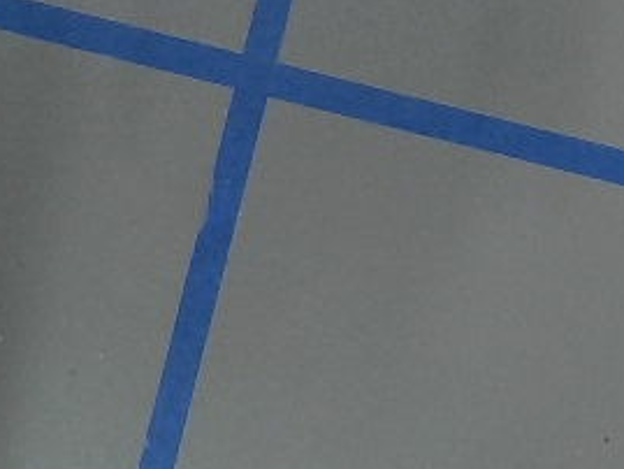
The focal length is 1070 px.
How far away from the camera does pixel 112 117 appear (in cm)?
29.9

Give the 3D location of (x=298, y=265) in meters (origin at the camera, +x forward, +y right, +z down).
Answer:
(0.311, -0.004, 0.009)

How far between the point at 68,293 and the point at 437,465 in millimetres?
118

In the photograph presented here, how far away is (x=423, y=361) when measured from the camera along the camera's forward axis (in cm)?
31.8

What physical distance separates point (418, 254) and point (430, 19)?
6.8 centimetres

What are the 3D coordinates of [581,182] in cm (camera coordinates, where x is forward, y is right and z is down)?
(32.3, 7.8, -1.5)

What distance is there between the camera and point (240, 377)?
1.017 feet

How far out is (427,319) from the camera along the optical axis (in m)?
0.318

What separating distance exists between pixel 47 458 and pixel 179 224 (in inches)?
3.03

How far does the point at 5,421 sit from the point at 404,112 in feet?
0.474

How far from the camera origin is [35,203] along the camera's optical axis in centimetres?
29.7

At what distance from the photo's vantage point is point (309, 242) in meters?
0.311

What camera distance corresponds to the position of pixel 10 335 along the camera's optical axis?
0.978 ft

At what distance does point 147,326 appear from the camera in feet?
0.999

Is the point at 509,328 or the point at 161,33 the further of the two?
the point at 509,328

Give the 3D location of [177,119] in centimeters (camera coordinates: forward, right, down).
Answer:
(30.2, -3.8, -3.3)

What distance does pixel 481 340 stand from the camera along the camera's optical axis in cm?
32.1

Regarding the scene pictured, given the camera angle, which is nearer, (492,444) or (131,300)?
(131,300)

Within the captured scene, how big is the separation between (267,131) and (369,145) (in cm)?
3.0

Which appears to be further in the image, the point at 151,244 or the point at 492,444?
the point at 492,444

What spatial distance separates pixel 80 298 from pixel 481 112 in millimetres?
128
